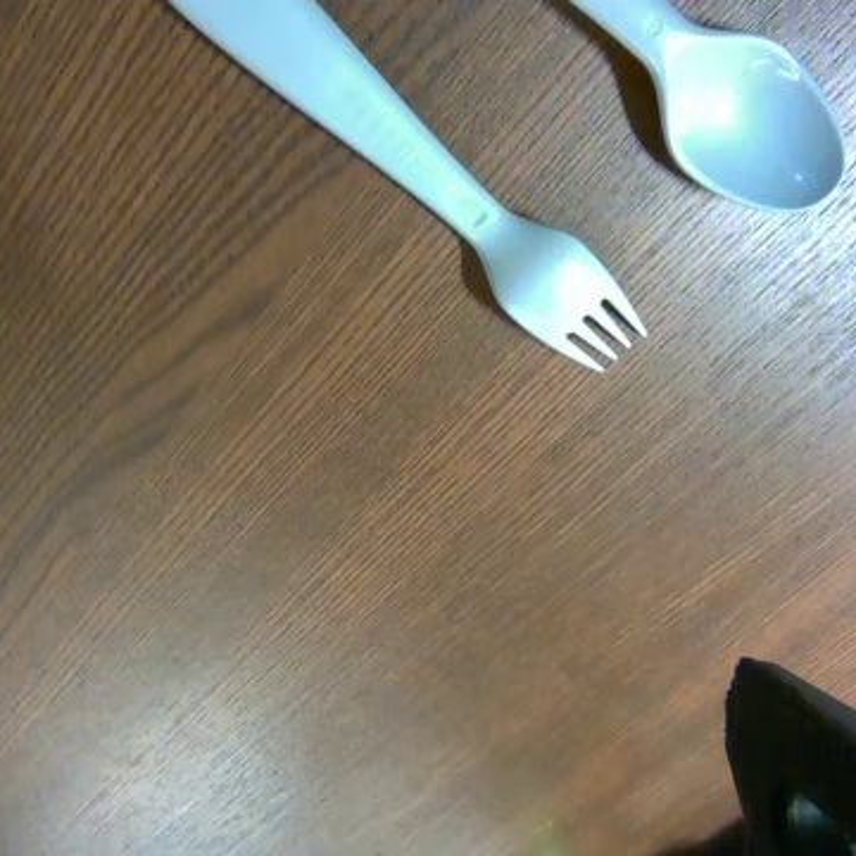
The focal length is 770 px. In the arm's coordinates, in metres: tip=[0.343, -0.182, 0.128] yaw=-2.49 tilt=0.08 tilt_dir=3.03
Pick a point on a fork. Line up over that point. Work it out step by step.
Fork: pixel (284, 39)
Where the gripper would land: (291, 323)
Error right in the image ≈ -0.001 m
Error up in the image ≈ 0.071 m
Image right, in the arm's axes = (cos(yaw), sin(yaw)) = (cos(-2.49), sin(-2.49)) = (-0.795, -0.606)
Image up, in the arm's axes = (-sin(yaw), cos(yaw)) = (0.606, -0.795)
Move = error right × image right + error up × image up = -0.001 × (-0.795, -0.606) + 0.071 × (0.606, -0.795) = (0.044, -0.056) m
New position = tip + move = (0.343, -0.182) + (0.044, -0.056) = (0.387, -0.238) m
Length of the move = √(0.044² + (-0.056)²) = 0.071 m
Lined up before moving (within 0.02 m)? 0.071 ≥ 0.02, so no
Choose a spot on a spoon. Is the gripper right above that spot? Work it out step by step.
Spoon: pixel (747, 117)
Where the gripper would land: (291, 323)
Error right in the image ≈ 0.111 m
Error up in the image ≈ 0.055 m
Image right, in the arm's axes = (cos(yaw), sin(yaw)) = (cos(-2.49), sin(-2.49)) = (-0.795, -0.606)
Image up, in the arm's axes = (-sin(yaw), cos(yaw)) = (0.606, -0.795)
Move = error right × image right + error up × image up = 0.111 × (-0.795, -0.606) + 0.055 × (0.606, -0.795) = (-0.055, -0.111) m
New position = tip + move = (0.343, -0.182) + (-0.055, -0.111) = (0.288, -0.293) m
Length of the move = √((-0.055)² + (-0.111)²) = 0.124 m
Lined up (within 0.02 m)? 0.124 ≥ 0.02, so no
